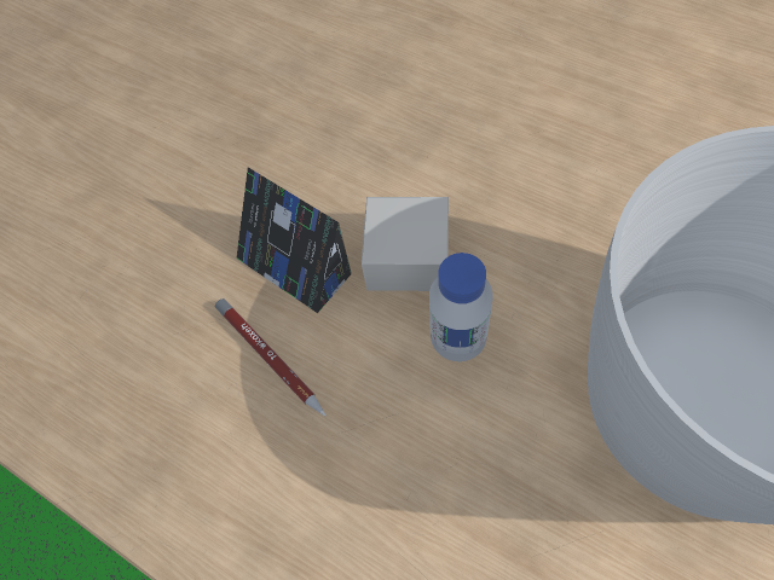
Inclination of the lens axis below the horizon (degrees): 62°
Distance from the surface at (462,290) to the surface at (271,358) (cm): 16 cm
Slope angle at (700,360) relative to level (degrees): 0°
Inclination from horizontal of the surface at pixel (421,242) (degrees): 0°
